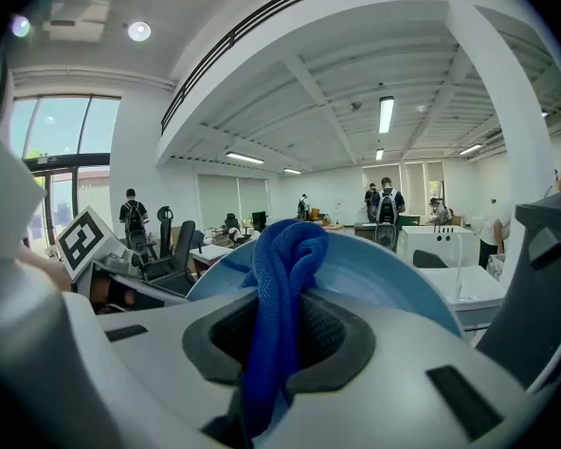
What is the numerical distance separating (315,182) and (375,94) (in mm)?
4121

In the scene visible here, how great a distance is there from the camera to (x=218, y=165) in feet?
14.29

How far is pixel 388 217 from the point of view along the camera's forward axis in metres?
1.93

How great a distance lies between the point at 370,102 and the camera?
1.65 metres

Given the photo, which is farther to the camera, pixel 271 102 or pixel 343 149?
pixel 343 149

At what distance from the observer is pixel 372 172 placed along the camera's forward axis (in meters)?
4.37

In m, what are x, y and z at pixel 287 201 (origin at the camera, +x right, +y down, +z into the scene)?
(0.288, -0.925, 5.741)

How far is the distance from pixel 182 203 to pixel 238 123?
273.6 centimetres

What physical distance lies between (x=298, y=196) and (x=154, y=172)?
16.178ft

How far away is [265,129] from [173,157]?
277.6cm

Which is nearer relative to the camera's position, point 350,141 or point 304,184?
point 350,141

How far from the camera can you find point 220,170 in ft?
14.51

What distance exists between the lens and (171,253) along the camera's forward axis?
146.8cm

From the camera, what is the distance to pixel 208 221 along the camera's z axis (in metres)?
4.36

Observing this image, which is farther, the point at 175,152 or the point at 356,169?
the point at 356,169

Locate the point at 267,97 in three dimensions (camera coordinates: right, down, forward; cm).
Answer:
(-19.2, -183.7, 162.9)

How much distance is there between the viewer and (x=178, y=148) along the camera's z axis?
108.51 inches

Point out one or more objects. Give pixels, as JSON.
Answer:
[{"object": "plate", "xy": [380, 272]}, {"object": "blue cloth", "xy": [279, 279]}]
